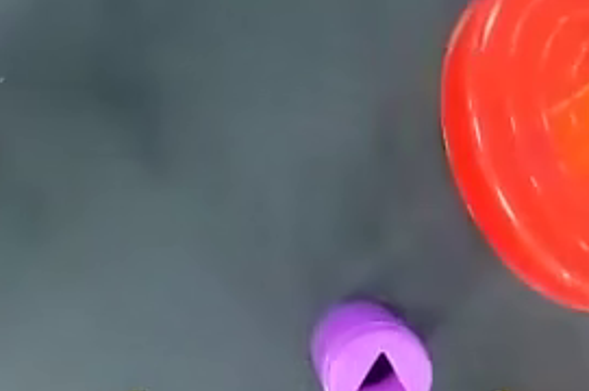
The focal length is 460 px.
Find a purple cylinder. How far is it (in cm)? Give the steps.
Pixel: (370, 359)
Endpoints: (322, 388), (418, 340)
Size in pixels = √((418 − 322)² + (388 − 340)²) = 107 px
Physical size ≈ 2.9 cm
Distance = focal length × physical size ÷ size in pixels = 460 × 2.9 ÷ 107 = 12.5 cm
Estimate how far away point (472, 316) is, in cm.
17.9
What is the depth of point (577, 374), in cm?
18.2
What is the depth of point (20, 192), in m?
0.17
